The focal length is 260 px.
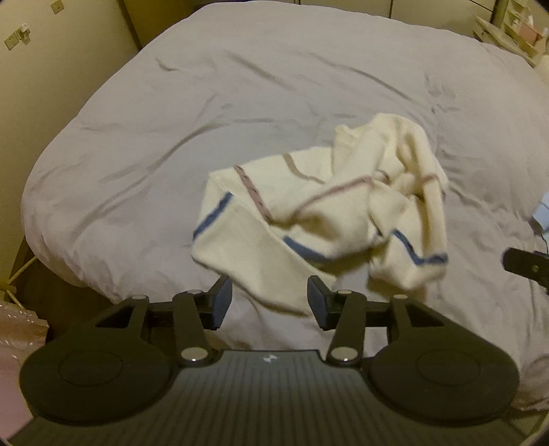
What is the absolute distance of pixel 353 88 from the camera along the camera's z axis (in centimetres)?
55.3

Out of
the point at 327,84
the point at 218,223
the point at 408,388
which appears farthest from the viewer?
the point at 327,84

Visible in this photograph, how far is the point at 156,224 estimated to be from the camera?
431 millimetres

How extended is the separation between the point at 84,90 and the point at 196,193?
179.6 cm

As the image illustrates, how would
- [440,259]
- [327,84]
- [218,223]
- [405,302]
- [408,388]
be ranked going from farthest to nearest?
[327,84] > [218,223] > [440,259] > [405,302] > [408,388]

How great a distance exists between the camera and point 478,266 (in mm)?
350

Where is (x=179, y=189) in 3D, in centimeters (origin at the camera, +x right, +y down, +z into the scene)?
(-17.4, -6.2, 45.9)

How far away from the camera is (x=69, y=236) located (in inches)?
16.45

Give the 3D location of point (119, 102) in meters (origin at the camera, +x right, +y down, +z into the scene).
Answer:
(-0.455, -0.360, 0.602)

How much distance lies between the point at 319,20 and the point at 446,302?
1.005m

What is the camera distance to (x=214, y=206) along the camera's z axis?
425 millimetres

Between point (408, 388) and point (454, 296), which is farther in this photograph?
point (454, 296)

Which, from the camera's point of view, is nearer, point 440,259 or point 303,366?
point 303,366

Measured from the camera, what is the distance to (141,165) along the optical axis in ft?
1.631

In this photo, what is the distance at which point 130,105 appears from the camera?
588mm

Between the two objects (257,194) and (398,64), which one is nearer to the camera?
(257,194)

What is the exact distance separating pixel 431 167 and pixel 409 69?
0.451m

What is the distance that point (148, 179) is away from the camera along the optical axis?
481mm

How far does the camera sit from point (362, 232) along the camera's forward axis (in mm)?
354

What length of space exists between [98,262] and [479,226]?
2.446 feet

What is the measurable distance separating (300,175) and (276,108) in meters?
0.197

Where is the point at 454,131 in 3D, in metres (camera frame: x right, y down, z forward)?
(0.443, -0.221, 0.470)

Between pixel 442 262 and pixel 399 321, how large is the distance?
296 millimetres
